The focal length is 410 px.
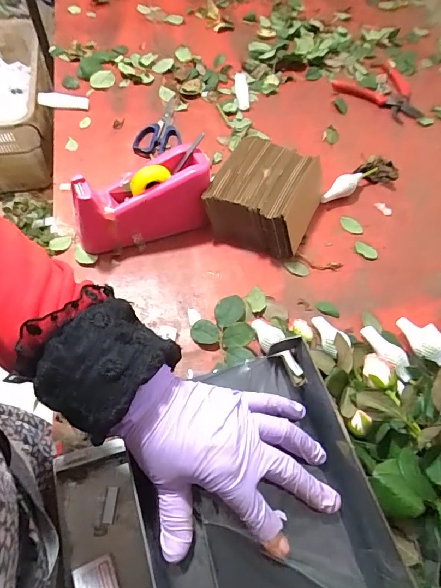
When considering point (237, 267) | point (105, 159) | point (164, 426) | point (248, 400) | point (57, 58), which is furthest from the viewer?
point (57, 58)

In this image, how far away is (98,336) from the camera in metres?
0.28

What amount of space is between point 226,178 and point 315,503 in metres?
0.44

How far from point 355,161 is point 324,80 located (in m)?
0.22

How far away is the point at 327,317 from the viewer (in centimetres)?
56.5

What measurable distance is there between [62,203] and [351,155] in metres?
0.51

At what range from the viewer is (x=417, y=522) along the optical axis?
1.154ft

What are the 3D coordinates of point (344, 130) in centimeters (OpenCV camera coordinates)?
(23.5, -31.1, 76.7)

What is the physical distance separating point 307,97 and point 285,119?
83 mm

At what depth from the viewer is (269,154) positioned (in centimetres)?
61.3

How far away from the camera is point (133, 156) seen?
71.1cm

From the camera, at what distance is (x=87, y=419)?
0.27m

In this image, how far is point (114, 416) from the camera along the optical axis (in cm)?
26.5

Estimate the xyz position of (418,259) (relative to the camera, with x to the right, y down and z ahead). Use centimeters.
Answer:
(30.5, -5.2, 62.3)

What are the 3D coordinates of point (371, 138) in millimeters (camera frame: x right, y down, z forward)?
(283, -290, 757)

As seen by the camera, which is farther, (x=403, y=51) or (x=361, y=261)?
(x=403, y=51)

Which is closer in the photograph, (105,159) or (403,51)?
(105,159)

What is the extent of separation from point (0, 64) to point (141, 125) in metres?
1.46

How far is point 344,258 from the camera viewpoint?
2.015ft

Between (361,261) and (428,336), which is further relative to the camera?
(361,261)

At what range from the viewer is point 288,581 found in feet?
0.96

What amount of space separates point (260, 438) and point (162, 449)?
7.5 centimetres

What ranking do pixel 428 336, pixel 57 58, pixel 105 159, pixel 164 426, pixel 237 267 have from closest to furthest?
1. pixel 164 426
2. pixel 428 336
3. pixel 237 267
4. pixel 105 159
5. pixel 57 58
